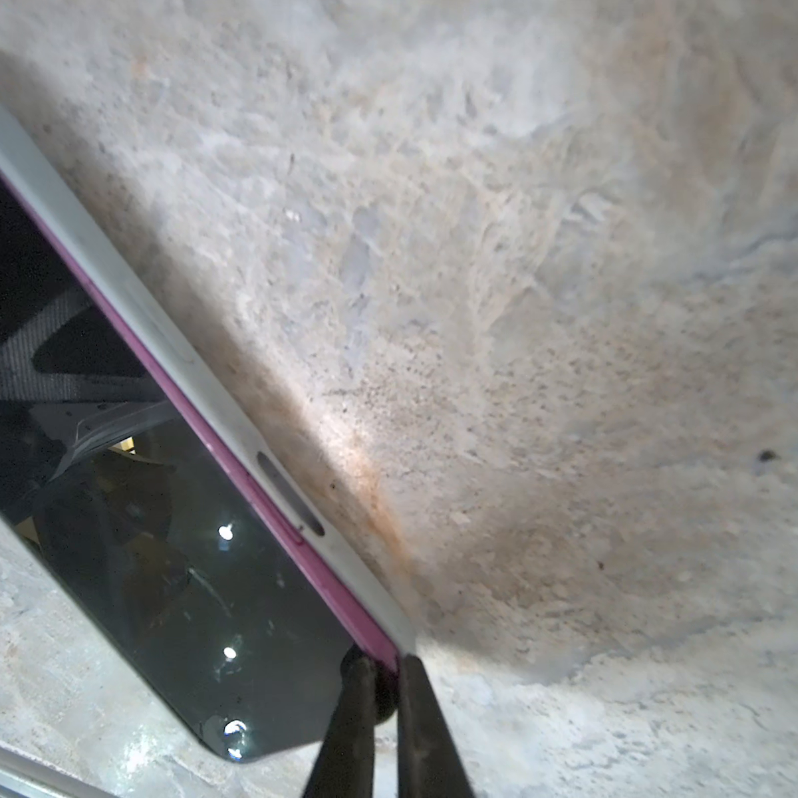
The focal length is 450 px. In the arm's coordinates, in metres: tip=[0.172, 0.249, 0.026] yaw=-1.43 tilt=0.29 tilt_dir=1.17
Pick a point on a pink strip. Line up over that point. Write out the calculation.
Pink strip: at (362, 627)
Going straight down, the gripper lands at: (389, 627)
Error right in the picture ≈ -0.004 m
Error up in the picture ≈ 0.011 m
Picture right, in the arm's axes = (cos(yaw), sin(yaw)) = (cos(-1.43), sin(-1.43)) = (0.140, -0.990)
Picture up, in the arm's axes = (-sin(yaw), cos(yaw)) = (0.990, 0.140)
Move = error right * picture right + error up * picture up = -0.004 * (0.140, -0.990) + 0.011 * (0.990, 0.140) = (0.010, 0.005) m
New position = tip + move = (0.172, 0.249) + (0.010, 0.005) = (0.182, 0.254) m
Distance to move = sqrt(0.010^2 + 0.005^2) = 0.011 m
Lined up already (within 0.02 m)? 0.011 < 0.02, so yes
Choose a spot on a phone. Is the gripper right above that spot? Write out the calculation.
Phone: at (78, 408)
Going straight down, the gripper lands at: (389, 627)
Error right in the picture ≈ -0.069 m
Error up in the picture ≈ 0.051 m
Picture right, in the arm's axes = (cos(yaw), sin(yaw)) = (cos(-1.43), sin(-1.43)) = (0.140, -0.990)
Picture up, in the arm's axes = (-sin(yaw), cos(yaw)) = (0.990, 0.140)
Move = error right * picture right + error up * picture up = -0.069 * (0.140, -0.990) + 0.051 * (0.990, 0.140) = (0.041, 0.075) m
New position = tip + move = (0.172, 0.249) + (0.041, 0.075) = (0.213, 0.324) m
Distance to move = sqrt(0.041^2 + 0.075^2) = 0.085 m
Lined up (within 0.02 m)? 0.085 >= 0.02, so no
